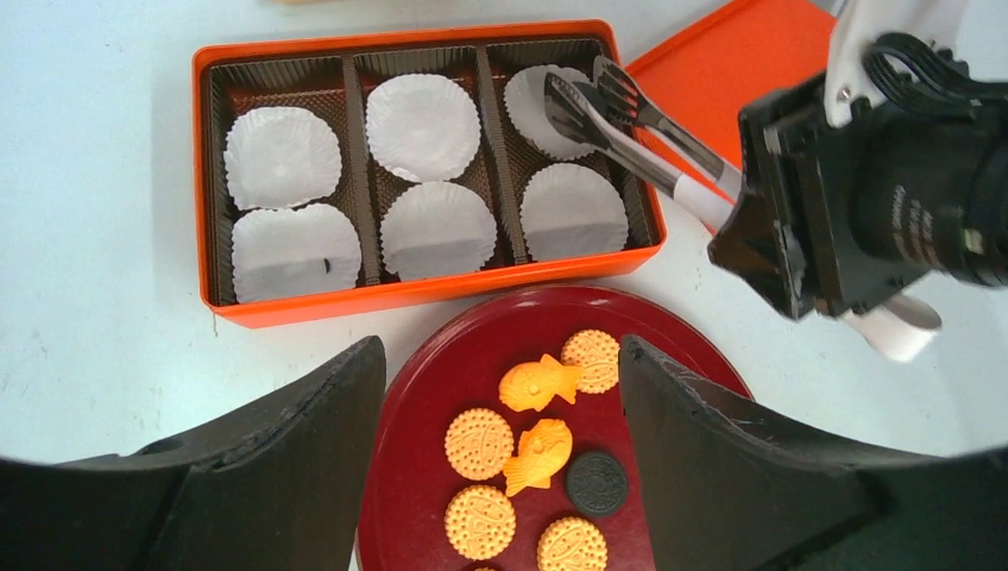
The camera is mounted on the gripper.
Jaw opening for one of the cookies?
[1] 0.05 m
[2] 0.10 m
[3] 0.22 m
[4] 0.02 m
1

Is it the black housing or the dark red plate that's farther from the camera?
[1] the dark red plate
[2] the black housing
1

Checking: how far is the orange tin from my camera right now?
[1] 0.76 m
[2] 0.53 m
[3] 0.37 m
3

